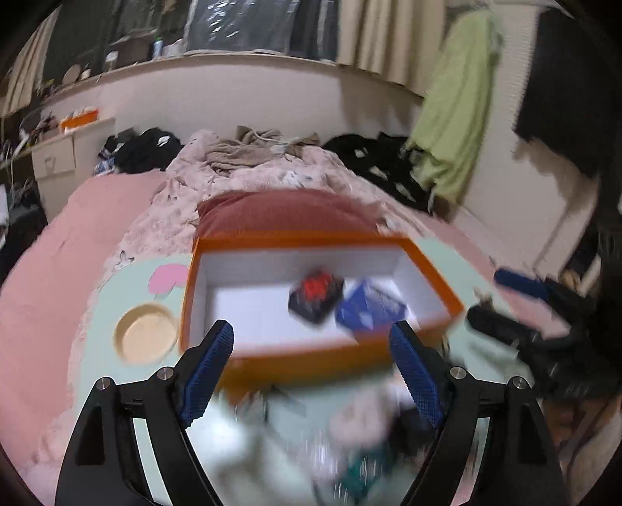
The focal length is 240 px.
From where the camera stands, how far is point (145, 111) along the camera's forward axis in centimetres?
88.5

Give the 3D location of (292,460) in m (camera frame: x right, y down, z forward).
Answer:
(-0.013, 0.151, 0.137)

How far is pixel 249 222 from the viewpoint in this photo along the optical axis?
13.51 inches

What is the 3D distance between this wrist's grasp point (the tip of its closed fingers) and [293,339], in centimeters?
9.8

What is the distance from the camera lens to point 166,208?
0.582 metres

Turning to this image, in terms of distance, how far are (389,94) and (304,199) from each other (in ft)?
4.059

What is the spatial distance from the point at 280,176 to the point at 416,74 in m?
1.268

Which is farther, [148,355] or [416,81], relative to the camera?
[416,81]

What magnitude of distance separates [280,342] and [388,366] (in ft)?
0.351

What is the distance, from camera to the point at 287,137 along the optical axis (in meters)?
1.176

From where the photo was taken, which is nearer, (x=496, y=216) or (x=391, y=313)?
(x=391, y=313)

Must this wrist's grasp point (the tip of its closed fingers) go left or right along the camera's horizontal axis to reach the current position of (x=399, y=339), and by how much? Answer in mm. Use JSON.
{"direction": "right", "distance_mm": 40}

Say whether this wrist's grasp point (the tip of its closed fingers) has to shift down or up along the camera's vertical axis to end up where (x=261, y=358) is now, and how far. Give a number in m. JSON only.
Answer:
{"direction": "down", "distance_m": 0.025}

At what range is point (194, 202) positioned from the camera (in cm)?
61.9

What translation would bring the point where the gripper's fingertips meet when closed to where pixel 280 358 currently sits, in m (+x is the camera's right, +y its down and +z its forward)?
(-0.019, 0.027, 0.014)

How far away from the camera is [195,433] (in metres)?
0.138

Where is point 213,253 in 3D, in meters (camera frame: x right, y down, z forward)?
(-0.096, -0.009, 0.227)

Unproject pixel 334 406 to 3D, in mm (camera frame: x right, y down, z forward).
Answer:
(21, 123, 178)

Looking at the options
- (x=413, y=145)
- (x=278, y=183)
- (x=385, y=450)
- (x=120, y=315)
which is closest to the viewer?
(x=385, y=450)

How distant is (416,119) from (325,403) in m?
1.620

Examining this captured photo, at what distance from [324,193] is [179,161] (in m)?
0.756

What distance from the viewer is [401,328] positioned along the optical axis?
3.92 inches

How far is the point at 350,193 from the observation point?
2.101 feet

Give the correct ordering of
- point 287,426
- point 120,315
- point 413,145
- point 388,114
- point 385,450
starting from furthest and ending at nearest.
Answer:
point 388,114 → point 413,145 → point 120,315 → point 287,426 → point 385,450

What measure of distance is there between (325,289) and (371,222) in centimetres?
26.8

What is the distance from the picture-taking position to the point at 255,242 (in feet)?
0.770

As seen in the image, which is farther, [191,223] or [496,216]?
[496,216]
